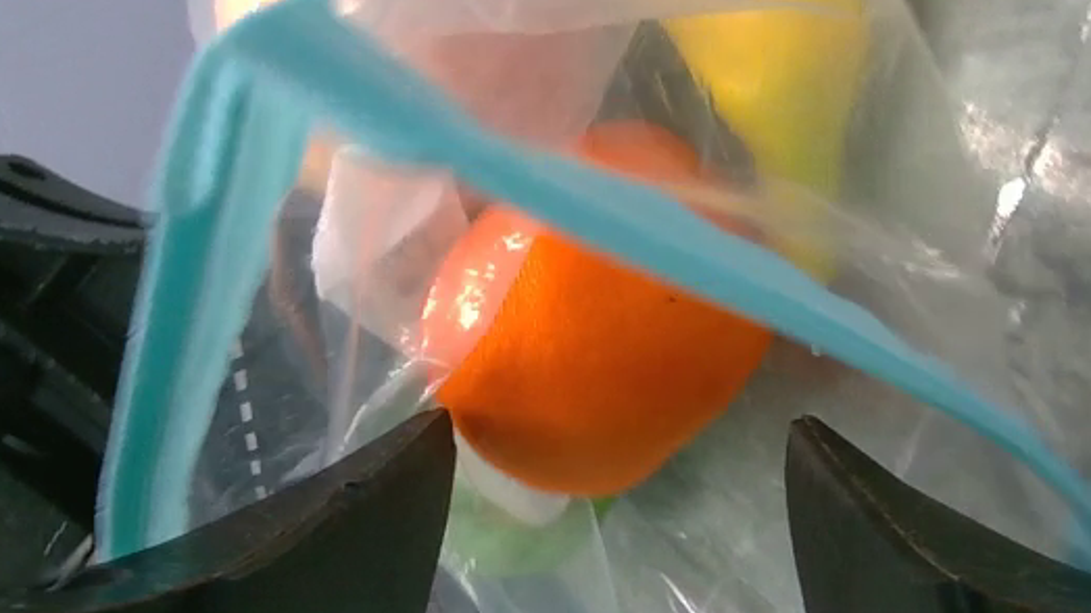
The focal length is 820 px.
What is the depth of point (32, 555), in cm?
16.4
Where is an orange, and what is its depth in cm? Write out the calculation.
Position in the image: (583, 368)
Opposite edges: (428, 303), (698, 431)
Apparent span = √((698 - 428)² + (431 - 303)²) = 299 px
Real span ≈ 5.5 cm
Depth = focal length · real span / apparent span = 820 · 5.5 / 299 = 15.1 cm
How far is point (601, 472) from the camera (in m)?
0.149
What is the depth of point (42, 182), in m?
0.194
